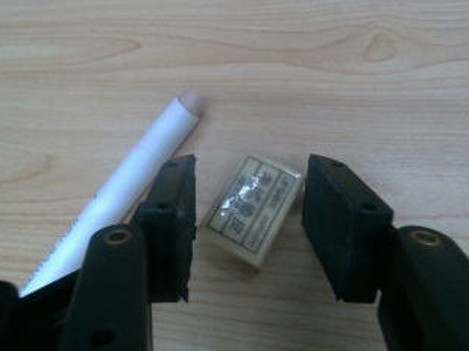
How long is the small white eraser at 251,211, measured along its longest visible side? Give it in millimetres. Approximately 31 millimetres.
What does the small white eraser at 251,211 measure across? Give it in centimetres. Approximately 2.0 centimetres.
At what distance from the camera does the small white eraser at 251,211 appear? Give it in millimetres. Approximately 103 millimetres.
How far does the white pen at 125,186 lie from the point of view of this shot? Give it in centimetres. Approximately 11.7 centimetres.
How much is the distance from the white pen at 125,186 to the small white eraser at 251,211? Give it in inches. Approximately 1.8 inches.
